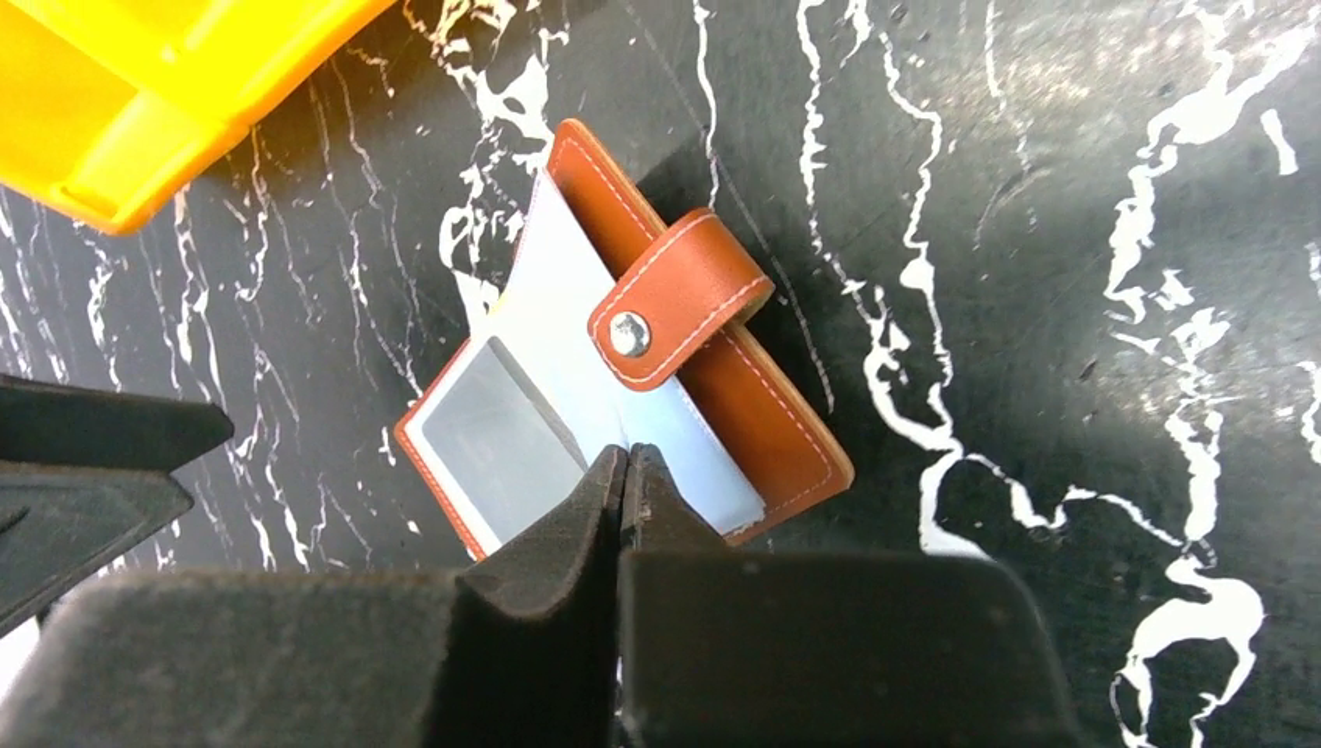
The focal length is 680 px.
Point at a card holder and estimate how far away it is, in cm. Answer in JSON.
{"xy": [667, 334], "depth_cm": 13.6}
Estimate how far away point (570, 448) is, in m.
0.196
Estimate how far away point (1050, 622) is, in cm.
15.4
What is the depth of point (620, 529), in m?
0.100
